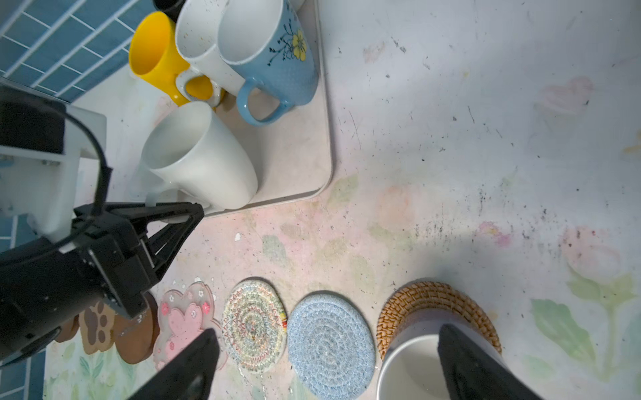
> Pixel x=431, y=268 — depth?
1: 23.0 cm
2: 37.4 cm
1: 23.0 cm
> Need depth of pixel x=430, y=126 from the camera.
1: 13.4 cm
2: 80.7 cm
3: 24.4 cm
4: 44.4 cm
3: 24.4 cm
> How far is it from pixel x=271, y=241 over to pixel x=430, y=126?
1: 23.3 cm
2: 14.4 cm
1: 23.3 cm
> Could you check if pixel x=478, y=47 is closer to the camera than 10 cm?
1: No
2: Yes
1: No
> How far apart are pixel x=285, y=234 and pixel x=478, y=47 in real space, point to point?
1: 29.1 cm
2: 54.7 cm
1: 29.1 cm
> Estimate how far from the lens pixel x=271, y=241 is.
1: 14.3 cm
2: 30.5 cm
3: 137.5 cm
4: 64.7 cm
2: 30.5 cm
> Is pixel x=259, y=314 more distant from the camera than 50 cm?
1: Yes
2: No
2: No
